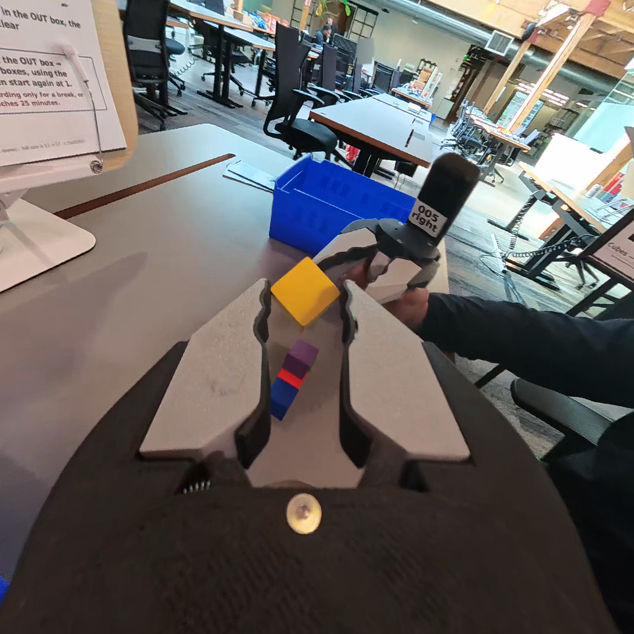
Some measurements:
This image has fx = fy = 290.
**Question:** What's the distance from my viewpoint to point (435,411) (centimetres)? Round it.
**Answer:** 7

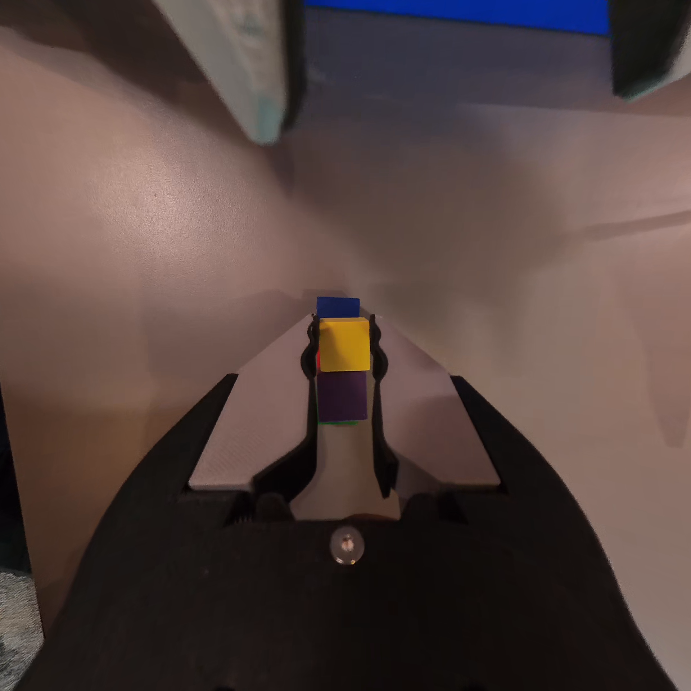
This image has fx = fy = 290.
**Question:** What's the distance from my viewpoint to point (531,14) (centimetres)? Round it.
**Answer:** 18

